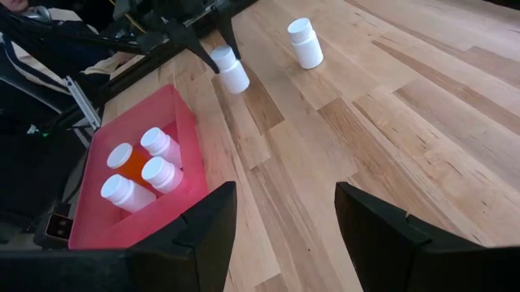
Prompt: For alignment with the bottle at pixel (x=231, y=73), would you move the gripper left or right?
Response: Easy: left.

